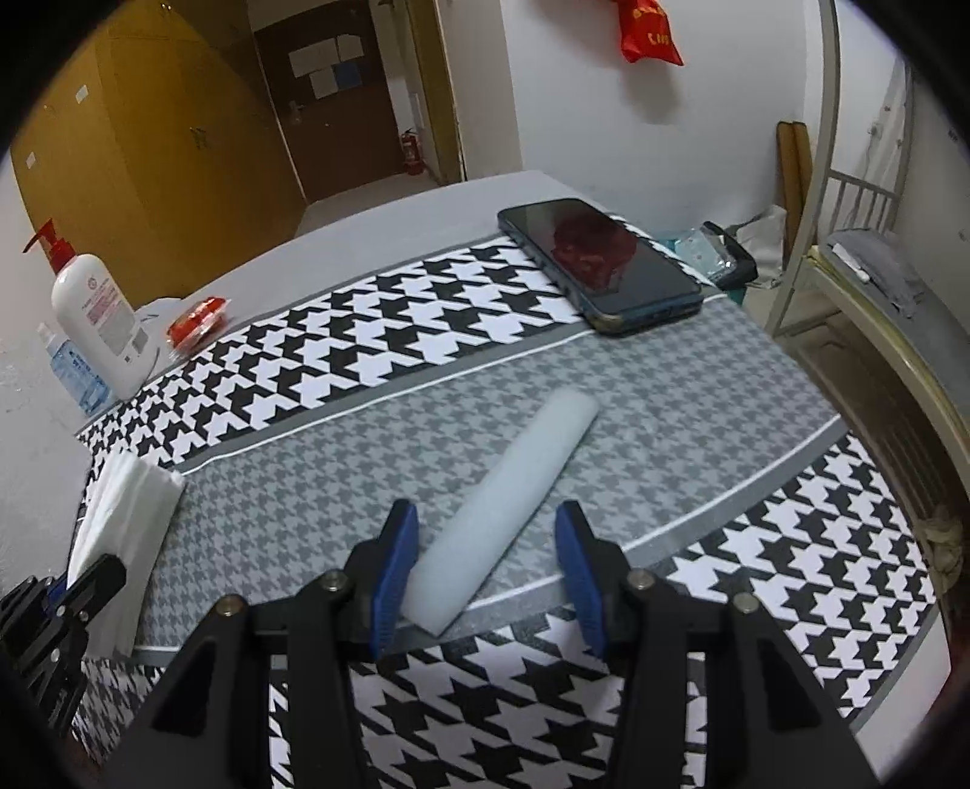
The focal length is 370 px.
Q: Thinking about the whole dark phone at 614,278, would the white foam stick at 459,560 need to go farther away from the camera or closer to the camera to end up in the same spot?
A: Farther.
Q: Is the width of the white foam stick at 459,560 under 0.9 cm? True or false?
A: False.
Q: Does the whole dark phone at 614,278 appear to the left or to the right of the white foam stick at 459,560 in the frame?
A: Right.
